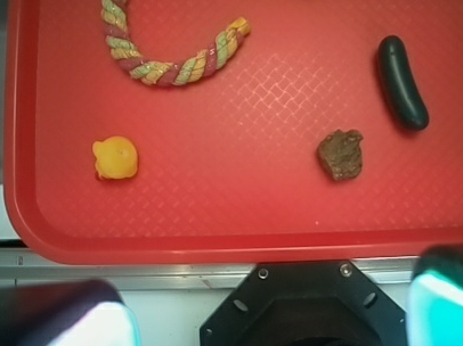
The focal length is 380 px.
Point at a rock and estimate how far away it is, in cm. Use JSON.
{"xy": [340, 154], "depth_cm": 25.1}
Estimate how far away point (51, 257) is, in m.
0.249
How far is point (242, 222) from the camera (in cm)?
26.4
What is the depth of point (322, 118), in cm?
27.0
